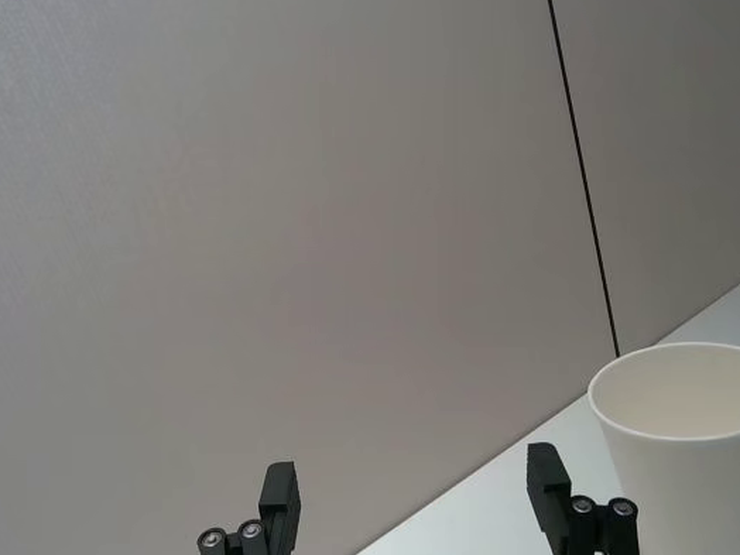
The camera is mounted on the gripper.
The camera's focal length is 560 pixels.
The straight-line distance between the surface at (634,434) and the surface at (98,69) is 308 mm.
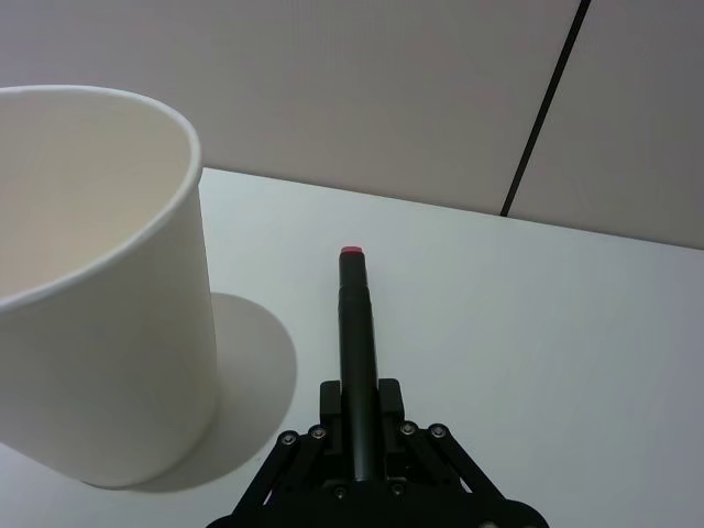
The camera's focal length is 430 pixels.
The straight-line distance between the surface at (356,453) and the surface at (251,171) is 211 mm.
